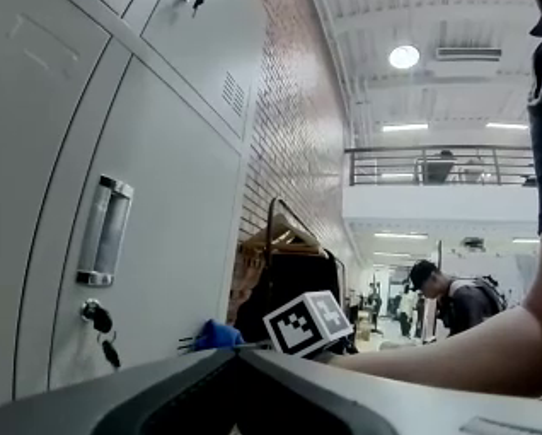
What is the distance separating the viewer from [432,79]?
14.513ft

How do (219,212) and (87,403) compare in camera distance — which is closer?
(87,403)

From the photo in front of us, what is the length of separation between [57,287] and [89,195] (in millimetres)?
86

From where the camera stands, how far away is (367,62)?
4.409m

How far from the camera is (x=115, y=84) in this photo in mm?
217

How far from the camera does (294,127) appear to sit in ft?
7.261

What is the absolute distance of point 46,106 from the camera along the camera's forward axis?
0.155 meters

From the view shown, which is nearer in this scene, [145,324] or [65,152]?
[65,152]

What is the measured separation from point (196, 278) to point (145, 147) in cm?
18.8

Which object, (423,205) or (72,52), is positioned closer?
(72,52)

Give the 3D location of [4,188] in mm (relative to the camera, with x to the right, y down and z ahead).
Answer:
(-190, -23, 127)

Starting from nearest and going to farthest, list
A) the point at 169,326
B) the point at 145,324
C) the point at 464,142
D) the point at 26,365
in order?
1. the point at 26,365
2. the point at 145,324
3. the point at 169,326
4. the point at 464,142

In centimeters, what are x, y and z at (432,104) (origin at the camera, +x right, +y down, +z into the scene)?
(343.0, -235.6, 487.5)

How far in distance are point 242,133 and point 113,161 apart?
317mm

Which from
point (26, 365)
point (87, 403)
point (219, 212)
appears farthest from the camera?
point (219, 212)

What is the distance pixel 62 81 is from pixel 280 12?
103.02 inches

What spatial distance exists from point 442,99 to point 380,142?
1608mm

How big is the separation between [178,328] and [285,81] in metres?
2.200

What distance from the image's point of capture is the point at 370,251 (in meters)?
5.142

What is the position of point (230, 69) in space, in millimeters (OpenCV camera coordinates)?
(-69, -279, 441)

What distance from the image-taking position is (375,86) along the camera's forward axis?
4.785 meters

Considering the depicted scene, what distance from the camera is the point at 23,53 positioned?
0.421 ft

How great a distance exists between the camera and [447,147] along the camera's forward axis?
5.033 m
